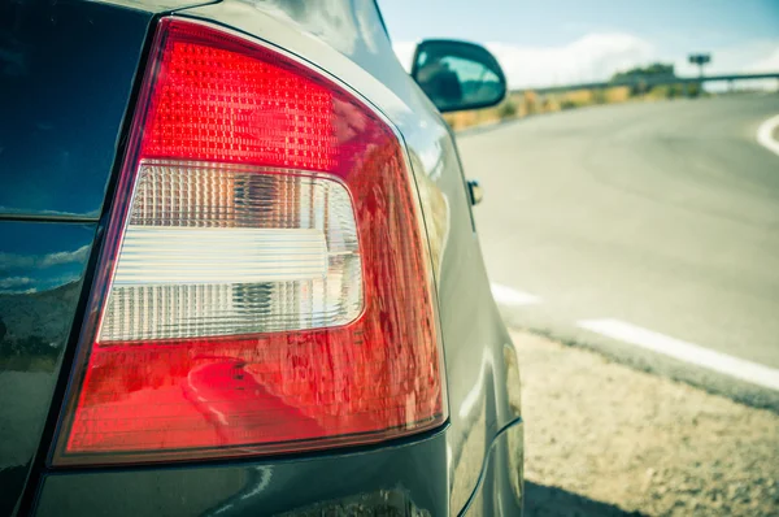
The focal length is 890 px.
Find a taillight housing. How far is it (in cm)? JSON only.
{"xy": [252, 268], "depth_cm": 88.0}
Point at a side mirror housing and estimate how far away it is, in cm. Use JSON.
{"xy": [458, 74], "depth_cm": 172.1}
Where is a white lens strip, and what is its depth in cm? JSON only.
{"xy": [234, 255], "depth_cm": 87.6}
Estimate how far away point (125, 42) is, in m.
0.87
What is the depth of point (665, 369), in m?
2.26
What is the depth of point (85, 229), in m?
0.85
